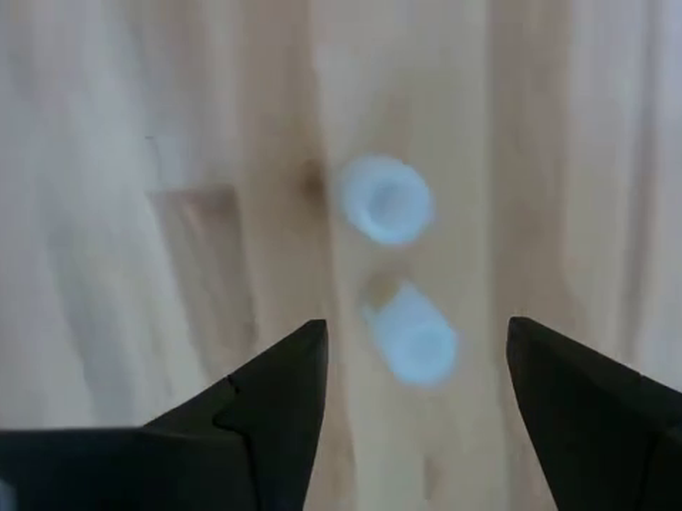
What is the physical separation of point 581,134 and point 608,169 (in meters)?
0.029

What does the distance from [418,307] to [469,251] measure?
0.062 m

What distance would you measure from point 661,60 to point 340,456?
294mm

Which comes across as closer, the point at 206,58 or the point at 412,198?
the point at 412,198

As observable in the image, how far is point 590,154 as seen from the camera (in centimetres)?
25.2

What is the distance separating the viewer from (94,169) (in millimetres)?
218

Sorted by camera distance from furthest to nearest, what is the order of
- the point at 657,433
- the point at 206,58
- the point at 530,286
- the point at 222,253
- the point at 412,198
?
1. the point at 530,286
2. the point at 222,253
3. the point at 206,58
4. the point at 412,198
5. the point at 657,433

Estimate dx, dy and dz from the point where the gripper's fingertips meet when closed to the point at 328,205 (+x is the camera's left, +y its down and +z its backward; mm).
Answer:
(24, -46, -129)

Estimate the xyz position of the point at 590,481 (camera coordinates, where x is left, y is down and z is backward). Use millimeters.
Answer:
(-40, 36, -70)

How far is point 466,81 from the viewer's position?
0.232m

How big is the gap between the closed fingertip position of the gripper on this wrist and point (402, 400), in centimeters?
17.8

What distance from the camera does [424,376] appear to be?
202mm

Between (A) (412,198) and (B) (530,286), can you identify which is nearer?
(A) (412,198)

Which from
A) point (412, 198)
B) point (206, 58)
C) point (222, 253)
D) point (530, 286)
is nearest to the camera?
point (412, 198)

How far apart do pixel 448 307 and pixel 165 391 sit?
0.526 ft

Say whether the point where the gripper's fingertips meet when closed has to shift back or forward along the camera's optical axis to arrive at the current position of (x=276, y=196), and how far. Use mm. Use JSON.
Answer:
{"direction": "forward", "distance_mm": 124}

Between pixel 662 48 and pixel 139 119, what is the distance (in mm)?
277

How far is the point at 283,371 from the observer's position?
0.255 ft

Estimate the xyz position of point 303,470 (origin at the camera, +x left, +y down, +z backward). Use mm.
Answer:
(7, 39, -84)

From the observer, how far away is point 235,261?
0.778 feet

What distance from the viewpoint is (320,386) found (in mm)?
96

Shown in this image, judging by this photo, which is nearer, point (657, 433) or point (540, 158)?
point (657, 433)

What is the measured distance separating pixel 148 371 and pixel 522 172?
0.742 ft

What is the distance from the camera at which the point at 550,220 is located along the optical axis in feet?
0.848

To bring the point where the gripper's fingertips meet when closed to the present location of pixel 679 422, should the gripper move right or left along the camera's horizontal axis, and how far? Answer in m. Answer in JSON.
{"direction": "right", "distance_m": 0.026}

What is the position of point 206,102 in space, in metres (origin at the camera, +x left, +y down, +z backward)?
(0.062, -0.071, -0.218)

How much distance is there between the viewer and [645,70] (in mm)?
245
